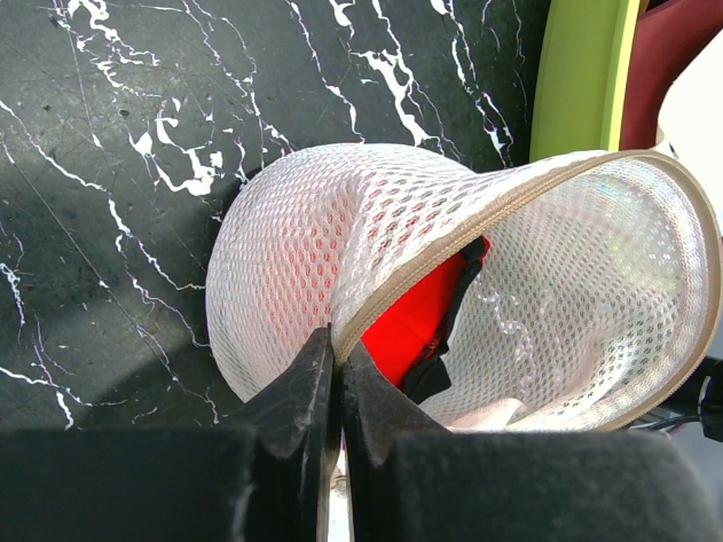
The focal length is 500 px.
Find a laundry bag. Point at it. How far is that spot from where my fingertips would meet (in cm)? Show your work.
Where the fingertips would meet: at (337, 342), depth ≈ 14.9 cm
Laundry bag: at (587, 314), depth ≈ 19.6 cm
Ahead = object depth - fingertip depth = 19.6 - 14.9 = 4.7 cm
Right of the fingertips ≈ 9.8 cm
Down from the fingertips ≈ -0.5 cm
Total distance = sqrt(ahead^2 + right^2 + down^2) = sqrt(4.7^2 + 9.8^2 + (-0.5)^2) = 10.9 cm
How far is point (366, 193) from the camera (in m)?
0.142
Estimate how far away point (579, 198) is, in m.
0.178
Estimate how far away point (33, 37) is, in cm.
19.5
